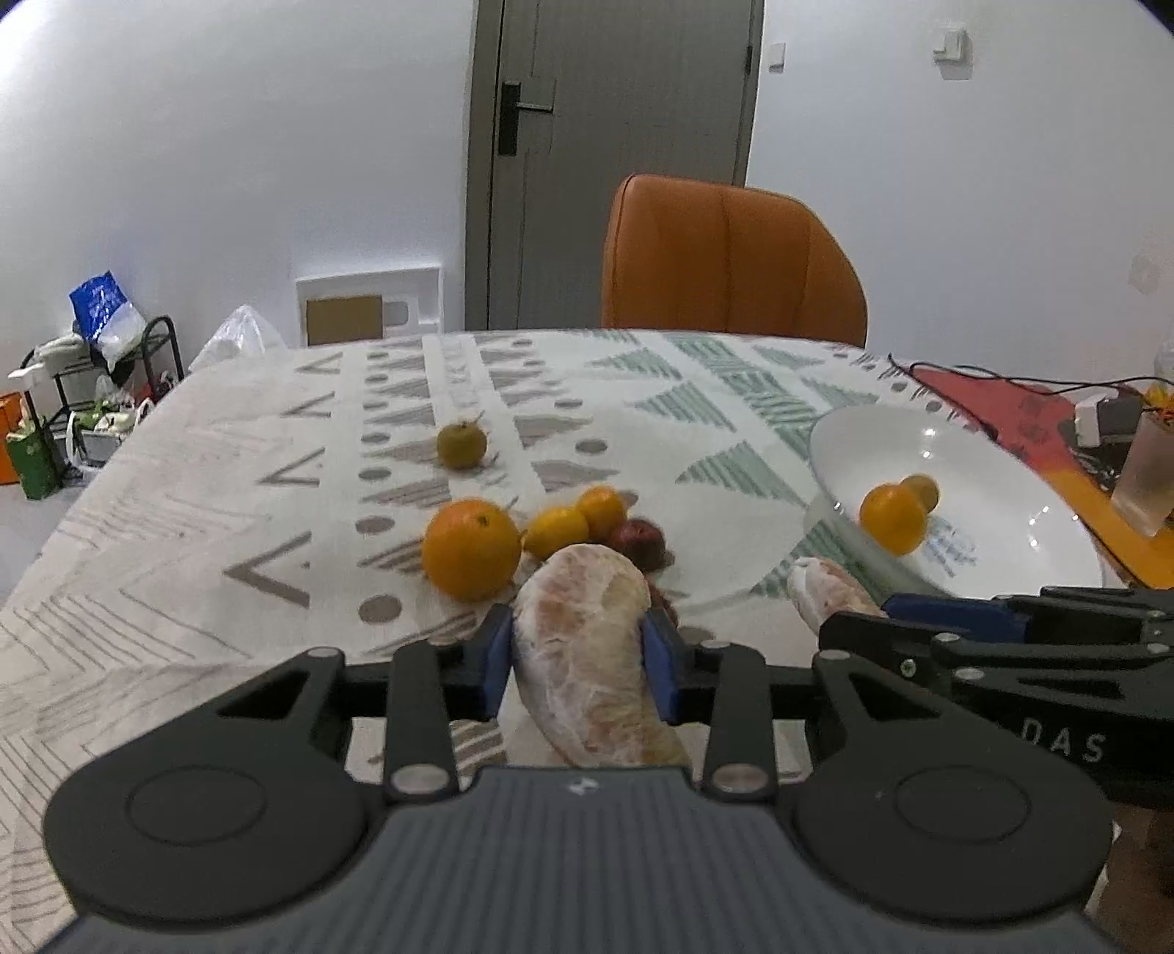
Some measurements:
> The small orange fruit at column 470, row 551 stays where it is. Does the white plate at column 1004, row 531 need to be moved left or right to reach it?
Left.
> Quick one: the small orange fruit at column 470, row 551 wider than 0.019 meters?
Yep.
